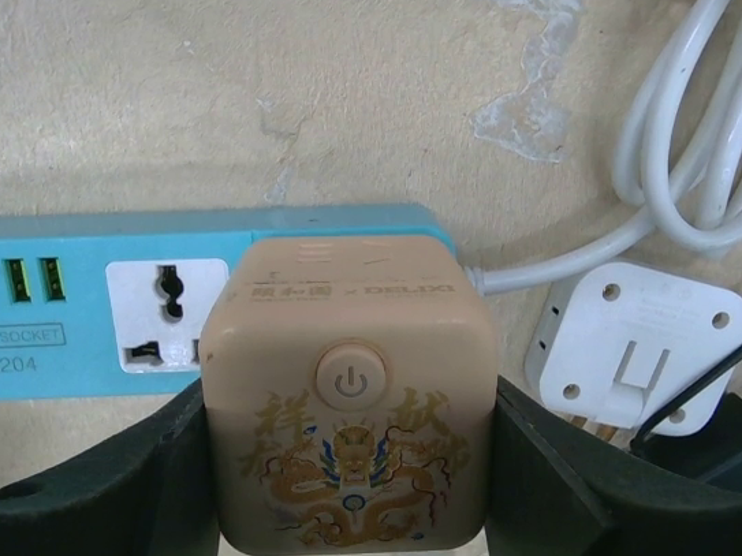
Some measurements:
<question>Give your best guess for how wide the white adapter @ (638, 327) is. Report lengths in millimeters. Answer in JSON.</question>
<answer>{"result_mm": 58}</answer>
<question>How much jaw opening does the beige cube plug adapter @ (349, 342) require (millimeters)? Answer in JSON.</question>
<answer>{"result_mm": 54}</answer>
<question>What's the distance to the beige cube plug adapter @ (349, 342) from the camera position (millimeters)? Answer in JSON.</question>
<answer>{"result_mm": 107}</answer>
<question>Need depth of the teal power strip from the camera. Report lengths in millimeters. Answer in JSON.</question>
<answer>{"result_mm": 165}</answer>
